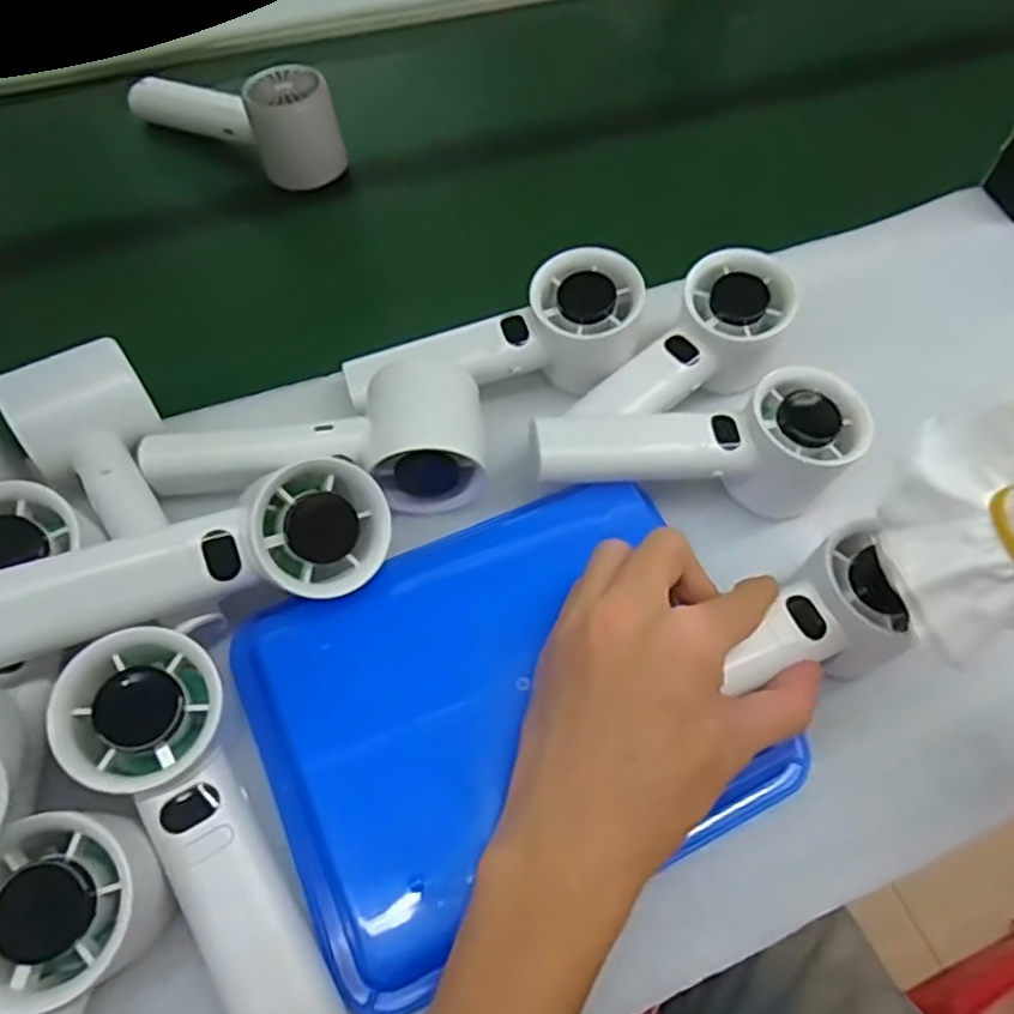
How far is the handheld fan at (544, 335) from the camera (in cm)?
40.5
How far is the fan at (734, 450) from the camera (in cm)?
37.2
